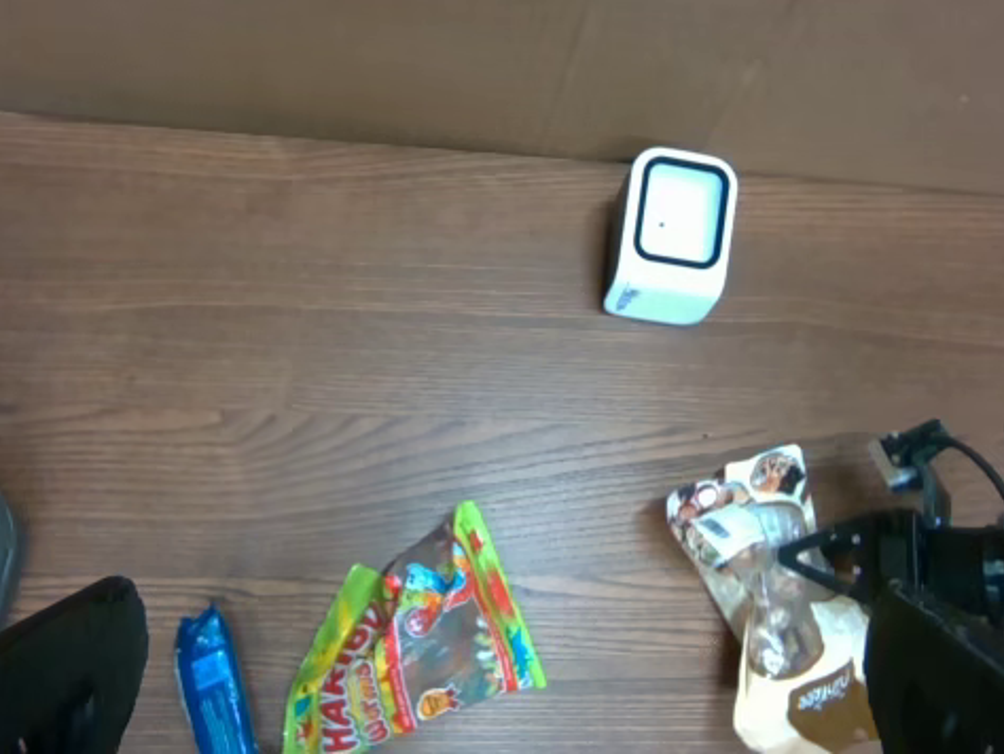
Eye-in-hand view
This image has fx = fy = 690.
(1) Should I tell a person facing the camera to turn to their right from the white barcode scanner to find the snack pouch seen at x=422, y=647?
A: no
B: yes
Solution: B
(2) After turning the picture upside down, would the white barcode scanner end up nearer the bottom edge than the snack pouch?
A: no
B: yes
Solution: B
(3) Starting at the snack pouch in the picture, which horizontal direction leads away from the white barcode scanner, right or left?
A: right
B: left
Solution: B
